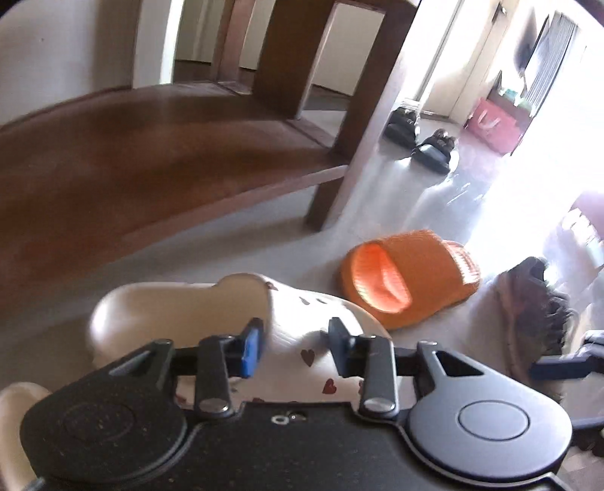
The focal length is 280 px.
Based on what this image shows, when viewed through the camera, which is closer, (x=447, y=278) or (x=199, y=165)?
(x=199, y=165)

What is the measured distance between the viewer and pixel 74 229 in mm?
122

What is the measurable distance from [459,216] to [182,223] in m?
0.508

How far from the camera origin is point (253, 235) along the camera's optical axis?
0.959 ft

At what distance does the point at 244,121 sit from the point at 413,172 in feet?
1.387

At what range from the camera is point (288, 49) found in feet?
0.807

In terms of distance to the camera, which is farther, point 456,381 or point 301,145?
point 301,145

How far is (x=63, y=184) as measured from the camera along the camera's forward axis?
13.9cm

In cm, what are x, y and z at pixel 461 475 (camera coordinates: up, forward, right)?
(-4.2, 3.5, 3.2)

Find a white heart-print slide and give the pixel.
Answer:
(211, 314)

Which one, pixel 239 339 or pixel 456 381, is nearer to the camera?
pixel 456 381

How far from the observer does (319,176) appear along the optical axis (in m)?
0.232

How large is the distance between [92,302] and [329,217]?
0.816 feet

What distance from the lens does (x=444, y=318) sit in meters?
0.292

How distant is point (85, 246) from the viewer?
11.9 cm

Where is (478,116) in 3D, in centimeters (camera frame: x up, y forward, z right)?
(93.4, 138.6, 118.1)

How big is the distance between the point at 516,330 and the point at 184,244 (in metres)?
0.423

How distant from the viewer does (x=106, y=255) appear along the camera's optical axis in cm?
12.5
